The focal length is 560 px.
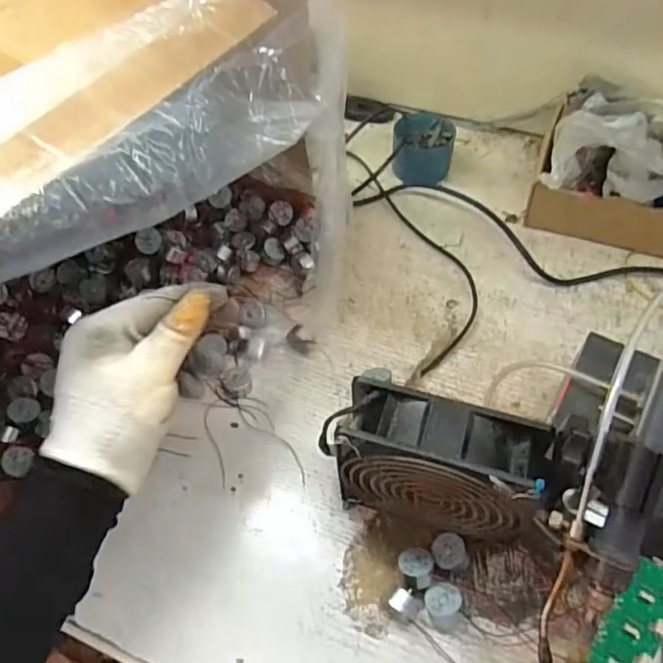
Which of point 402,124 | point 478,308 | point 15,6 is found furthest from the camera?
point 402,124

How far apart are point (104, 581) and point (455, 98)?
23.15 inches

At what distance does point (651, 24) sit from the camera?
51.3cm

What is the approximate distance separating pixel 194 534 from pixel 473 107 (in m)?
0.535

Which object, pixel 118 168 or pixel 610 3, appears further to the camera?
pixel 610 3

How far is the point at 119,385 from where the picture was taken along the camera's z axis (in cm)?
30.6

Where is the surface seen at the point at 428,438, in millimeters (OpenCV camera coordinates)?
(54, 60, 314)

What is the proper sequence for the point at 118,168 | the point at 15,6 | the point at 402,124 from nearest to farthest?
the point at 118,168 → the point at 15,6 → the point at 402,124

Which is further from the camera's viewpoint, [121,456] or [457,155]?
[457,155]

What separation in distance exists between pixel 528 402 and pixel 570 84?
34.8 cm

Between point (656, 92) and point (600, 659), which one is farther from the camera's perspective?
point (656, 92)

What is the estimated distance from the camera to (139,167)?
11.94 inches

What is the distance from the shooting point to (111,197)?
293 millimetres

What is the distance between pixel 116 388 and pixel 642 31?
1.808 feet

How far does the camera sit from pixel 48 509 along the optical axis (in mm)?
306

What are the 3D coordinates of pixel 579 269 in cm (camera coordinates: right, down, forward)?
(23.6, -5.9, 53.6)

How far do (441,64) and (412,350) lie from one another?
0.345 m

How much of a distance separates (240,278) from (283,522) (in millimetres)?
224

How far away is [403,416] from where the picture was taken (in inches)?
13.15

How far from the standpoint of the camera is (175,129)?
1.037 ft

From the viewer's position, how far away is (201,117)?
33.3 centimetres

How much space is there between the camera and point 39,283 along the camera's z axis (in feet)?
1.598

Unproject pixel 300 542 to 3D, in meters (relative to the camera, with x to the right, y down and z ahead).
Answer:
(-0.022, 0.150, 0.401)
